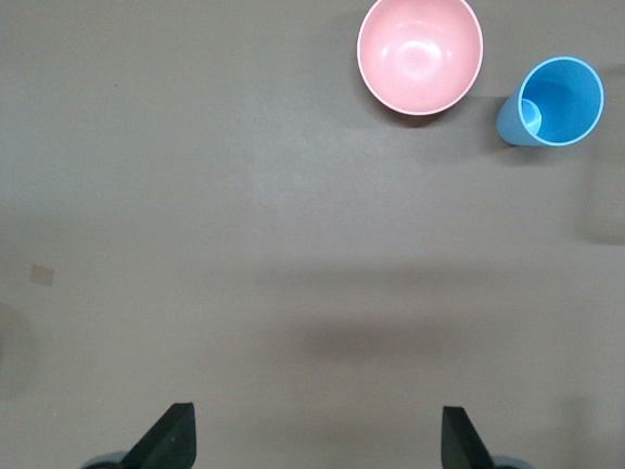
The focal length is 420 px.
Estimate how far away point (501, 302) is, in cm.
54.2
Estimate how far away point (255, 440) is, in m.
0.575
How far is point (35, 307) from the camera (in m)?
0.549
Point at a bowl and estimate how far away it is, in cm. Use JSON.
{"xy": [418, 46], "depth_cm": 48.1}
